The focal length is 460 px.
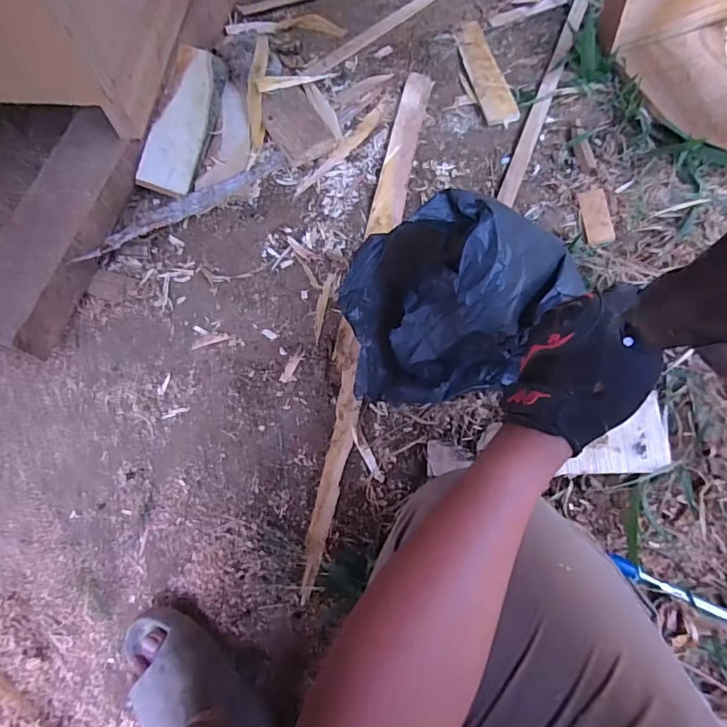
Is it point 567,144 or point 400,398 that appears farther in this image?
point 567,144

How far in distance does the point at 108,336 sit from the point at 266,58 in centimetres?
55.3

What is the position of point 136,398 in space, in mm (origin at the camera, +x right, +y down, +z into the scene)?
(-337, 51, 682)

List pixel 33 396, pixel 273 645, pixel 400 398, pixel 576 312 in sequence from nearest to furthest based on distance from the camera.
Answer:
pixel 576 312
pixel 400 398
pixel 273 645
pixel 33 396

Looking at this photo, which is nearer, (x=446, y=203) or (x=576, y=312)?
(x=576, y=312)

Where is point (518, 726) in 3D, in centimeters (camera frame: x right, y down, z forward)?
(12.2, 28.5, 36.1)

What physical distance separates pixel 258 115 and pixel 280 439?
558mm

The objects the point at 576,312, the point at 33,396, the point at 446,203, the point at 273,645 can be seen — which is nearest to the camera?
the point at 576,312

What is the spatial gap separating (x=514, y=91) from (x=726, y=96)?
31.0 cm

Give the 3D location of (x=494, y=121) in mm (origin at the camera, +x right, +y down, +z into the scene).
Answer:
(224, -413, 785)

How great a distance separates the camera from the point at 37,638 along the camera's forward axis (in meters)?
0.68

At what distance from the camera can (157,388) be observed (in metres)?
0.68

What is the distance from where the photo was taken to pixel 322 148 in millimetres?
766

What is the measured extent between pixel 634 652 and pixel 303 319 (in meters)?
0.53

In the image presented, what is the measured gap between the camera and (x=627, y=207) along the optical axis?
64.9 centimetres

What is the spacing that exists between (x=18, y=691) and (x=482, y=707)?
679mm

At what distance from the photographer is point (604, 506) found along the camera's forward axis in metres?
0.53

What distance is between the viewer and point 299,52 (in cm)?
89.6

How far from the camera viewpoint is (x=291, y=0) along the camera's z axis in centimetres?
97.2

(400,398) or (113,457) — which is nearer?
(400,398)

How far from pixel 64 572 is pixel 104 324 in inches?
14.95

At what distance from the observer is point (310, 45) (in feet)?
2.94

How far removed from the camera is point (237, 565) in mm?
639
